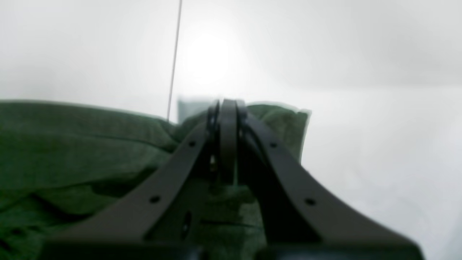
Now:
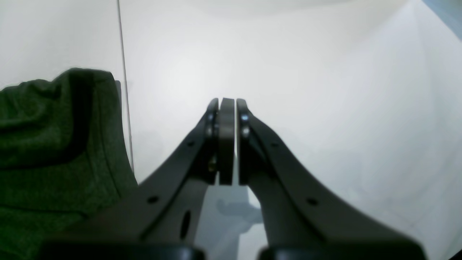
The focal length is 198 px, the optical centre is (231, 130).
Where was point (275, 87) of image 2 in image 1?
[318, 168]
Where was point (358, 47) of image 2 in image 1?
[420, 137]
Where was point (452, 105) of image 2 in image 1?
out of view
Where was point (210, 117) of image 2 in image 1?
on the gripper
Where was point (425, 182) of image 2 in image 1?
out of view
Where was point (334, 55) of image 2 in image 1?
[391, 142]
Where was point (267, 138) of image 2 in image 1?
on the gripper
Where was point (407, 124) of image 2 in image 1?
[437, 219]
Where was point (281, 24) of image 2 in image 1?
[346, 100]
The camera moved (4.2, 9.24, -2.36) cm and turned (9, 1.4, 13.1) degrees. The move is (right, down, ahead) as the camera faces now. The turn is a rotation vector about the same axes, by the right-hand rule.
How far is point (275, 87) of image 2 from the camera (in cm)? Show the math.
Same point in image 1: (318, 168)
Lens distortion: small
With the camera's turn undone = (318, 168) rotated by (-9, -1.4, -13.1) degrees = (325, 179)
Parallax in y = 179 - 87 = 92 px
Pixels from centre = 179 - 130 = 49 px
Depth = (focal length × move down - pixels from centre × move ahead) / parallax = (198 × 9.24 - 49 × (-2.36)) / 92 = (1829.52 - (-115.64)) / 92 = 1945.16 / 92 = 21.1 cm
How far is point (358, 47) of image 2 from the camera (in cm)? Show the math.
Same point in image 1: (420, 137)
Lens distortion: small
With the camera's turn undone = (420, 137) rotated by (-9, -1.4, -13.1) degrees = (411, 126)
Parallax in y = 126 - 47 = 79 px
Pixels from centre = 126 - 130 = -4 px
Depth = (focal length × move down - pixels from centre × move ahead) / parallax = (198 × 9.24 - (-4) × (-2.36)) / 79 = (1829.52 - 9.44) / 79 = 1820.08 / 79 = 23.0 cm
